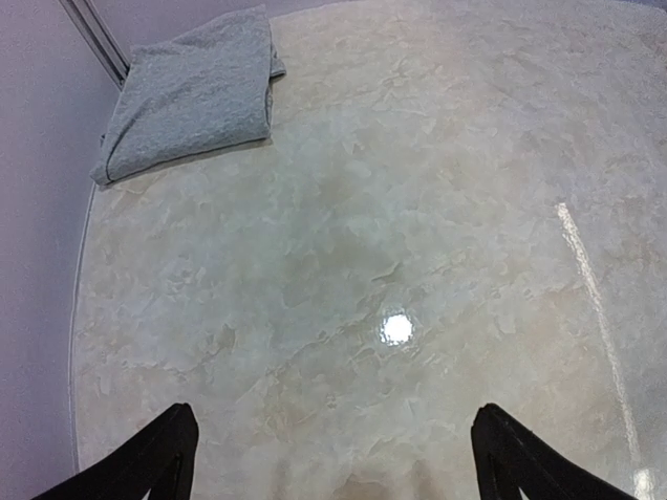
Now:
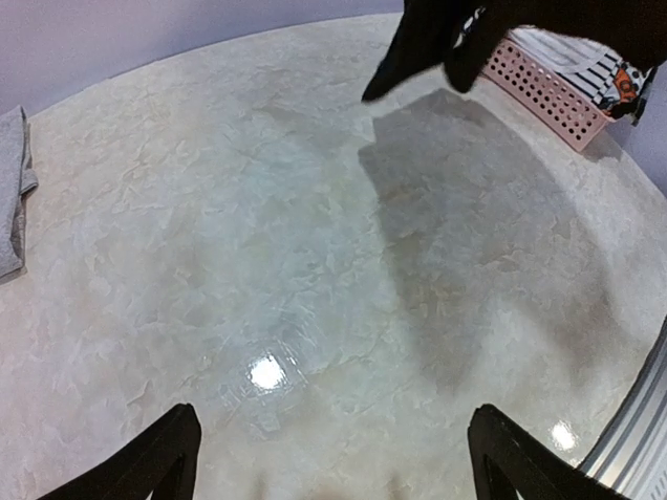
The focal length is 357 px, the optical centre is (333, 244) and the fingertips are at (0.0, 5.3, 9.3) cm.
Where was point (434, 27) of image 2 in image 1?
out of view
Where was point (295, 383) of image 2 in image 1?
[535, 294]
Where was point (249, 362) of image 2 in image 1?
[499, 266]
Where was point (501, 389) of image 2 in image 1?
out of view
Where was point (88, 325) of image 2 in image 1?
[341, 200]
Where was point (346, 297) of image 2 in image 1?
[584, 233]
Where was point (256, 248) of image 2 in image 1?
[514, 171]
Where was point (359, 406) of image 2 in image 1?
[581, 331]
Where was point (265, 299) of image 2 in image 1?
[519, 215]
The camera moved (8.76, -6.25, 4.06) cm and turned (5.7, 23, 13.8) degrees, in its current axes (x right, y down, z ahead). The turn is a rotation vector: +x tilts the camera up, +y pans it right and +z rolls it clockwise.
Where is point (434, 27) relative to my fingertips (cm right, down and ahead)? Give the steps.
Same point in image 1: out of view, so can't triangulate
Depth by eye ≈ 20.4 cm
Right of the camera ≈ 6.9 cm
Down from the camera ≈ -14.7 cm
From the fingertips = (right, down, depth) − fingertips = (6.9, -14.7, 20.4) − (0.0, 5.3, 9.3) = (6.9, -20.0, 11.1) cm
Between the fingers? no
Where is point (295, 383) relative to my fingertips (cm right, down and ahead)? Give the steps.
Same point in image 1: (535, 294)
Lens distortion: too large to triangulate
Depth by eye ≈ 25.1 cm
Right of the camera ≈ -2.8 cm
Down from the camera ≈ 10.3 cm
From the fingertips = (right, down, depth) − fingertips = (-2.8, 10.3, 25.1) − (0.0, 5.3, 9.3) = (-2.8, 5.0, 15.8) cm
Between the fingers? no
